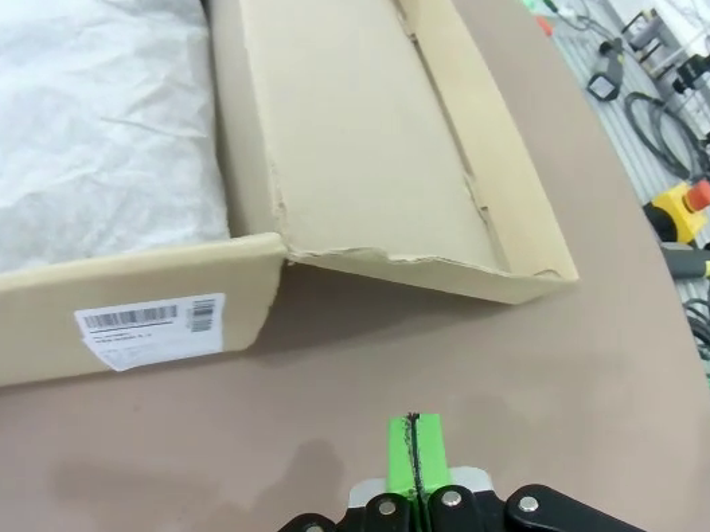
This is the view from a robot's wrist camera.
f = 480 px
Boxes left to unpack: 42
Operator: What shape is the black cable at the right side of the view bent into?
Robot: The black cable is coiled into loops.
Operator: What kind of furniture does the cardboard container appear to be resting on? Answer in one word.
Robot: Table
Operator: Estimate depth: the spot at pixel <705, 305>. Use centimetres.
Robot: About 54.4 cm.
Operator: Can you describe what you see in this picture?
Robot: An open cardboard box with a white wrapped item inside sits on a brownish surface, with your green-tipped gripper at the bottom and cables and equipment at the upper right.
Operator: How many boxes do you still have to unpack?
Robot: I still have 42 boxes to unpack.
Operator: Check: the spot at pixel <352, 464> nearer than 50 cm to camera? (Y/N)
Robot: Y.
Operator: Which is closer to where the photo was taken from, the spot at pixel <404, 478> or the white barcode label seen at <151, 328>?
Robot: The spot at pixel <404, 478>.
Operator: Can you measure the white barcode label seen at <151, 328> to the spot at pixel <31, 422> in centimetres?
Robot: About 10.2 cm.
